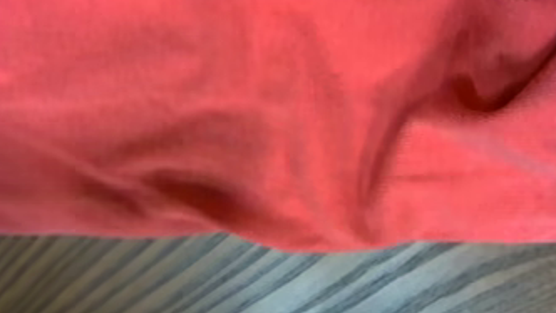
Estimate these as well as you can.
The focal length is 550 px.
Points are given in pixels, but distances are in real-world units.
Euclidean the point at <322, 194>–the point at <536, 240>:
0.071 meters
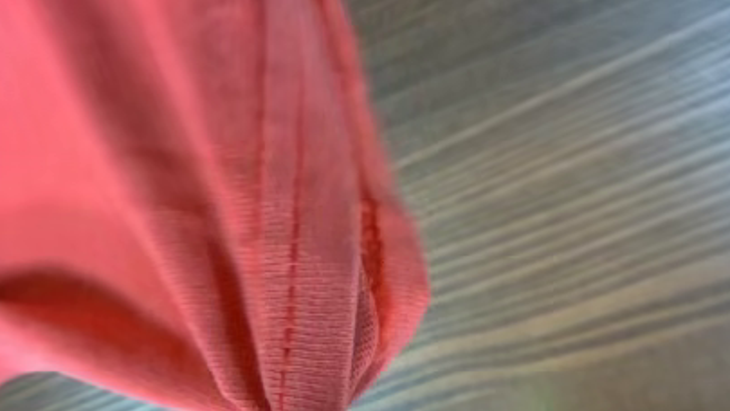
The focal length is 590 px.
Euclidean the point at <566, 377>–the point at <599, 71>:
0.165 meters
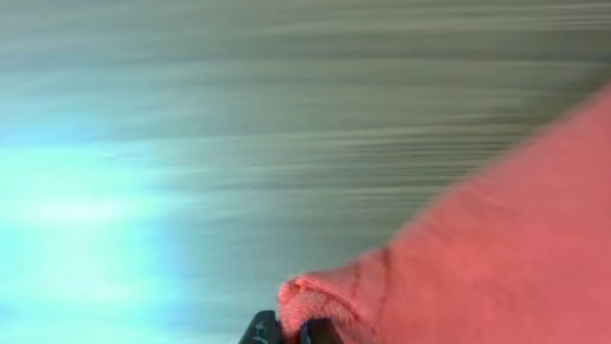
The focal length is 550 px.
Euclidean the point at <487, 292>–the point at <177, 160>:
0.160 meters
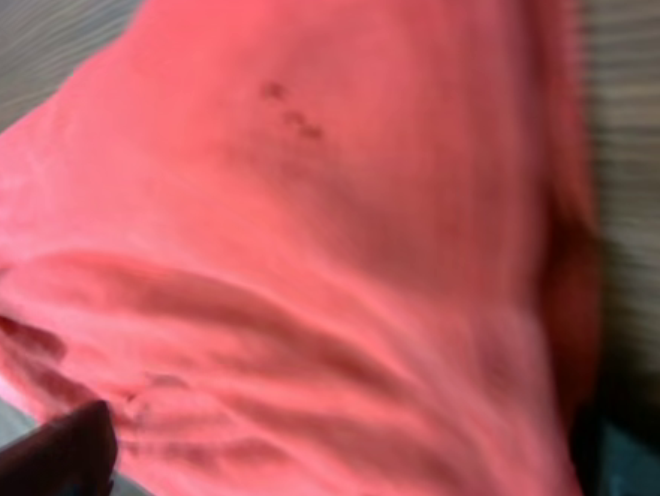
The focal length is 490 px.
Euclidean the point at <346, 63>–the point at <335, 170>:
0.024 meters
